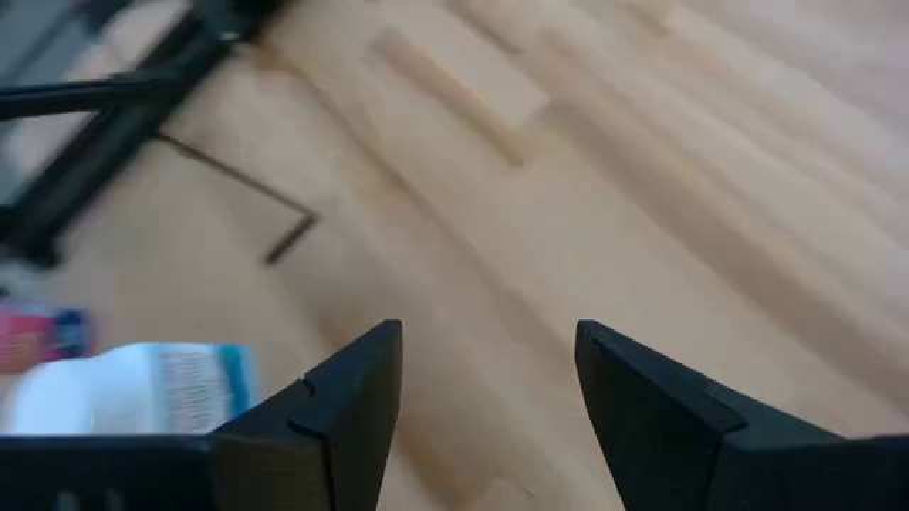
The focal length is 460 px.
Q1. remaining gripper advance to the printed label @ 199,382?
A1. 0.069 m

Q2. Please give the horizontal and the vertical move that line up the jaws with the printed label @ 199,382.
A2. left: 0.119 m, down: 0.063 m

